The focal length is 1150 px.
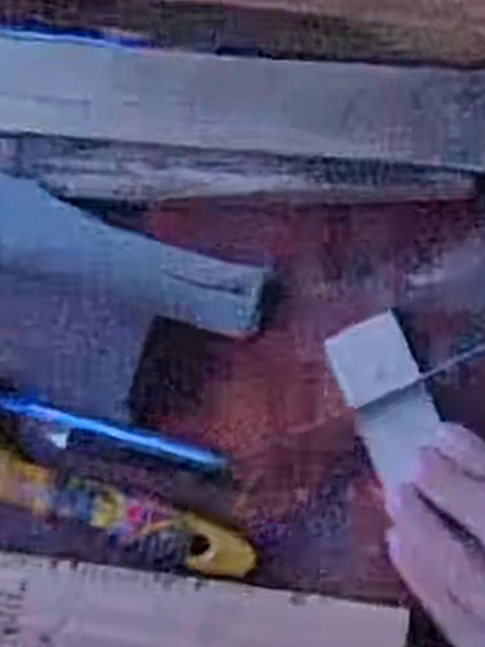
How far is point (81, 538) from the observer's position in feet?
1.540

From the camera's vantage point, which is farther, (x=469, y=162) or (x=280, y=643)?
(x=469, y=162)

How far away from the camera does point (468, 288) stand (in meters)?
0.486

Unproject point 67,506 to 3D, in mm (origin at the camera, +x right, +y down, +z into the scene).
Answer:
(-72, 76, 474)

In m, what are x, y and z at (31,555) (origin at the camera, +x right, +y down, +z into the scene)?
(-0.085, 0.093, 0.460)

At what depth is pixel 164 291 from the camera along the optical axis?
493 millimetres

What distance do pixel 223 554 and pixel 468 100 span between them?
219 millimetres

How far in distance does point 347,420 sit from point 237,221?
98 millimetres

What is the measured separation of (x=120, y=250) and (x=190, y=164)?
0.158 ft

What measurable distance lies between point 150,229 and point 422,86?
0.435 feet

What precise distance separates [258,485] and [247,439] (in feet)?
0.066

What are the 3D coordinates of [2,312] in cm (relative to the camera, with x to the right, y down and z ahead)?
(-10.2, -0.5, 48.9)

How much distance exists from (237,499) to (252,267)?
0.099m

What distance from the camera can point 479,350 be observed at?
47.9 centimetres

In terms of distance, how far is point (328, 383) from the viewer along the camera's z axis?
0.485 meters

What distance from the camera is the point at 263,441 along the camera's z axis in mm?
483

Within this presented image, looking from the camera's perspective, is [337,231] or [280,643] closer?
[280,643]

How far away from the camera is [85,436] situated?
48.2 centimetres

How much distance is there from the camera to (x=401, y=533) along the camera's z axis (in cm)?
46.5

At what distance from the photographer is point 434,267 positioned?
0.490 metres

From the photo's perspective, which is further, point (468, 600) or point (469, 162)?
point (469, 162)
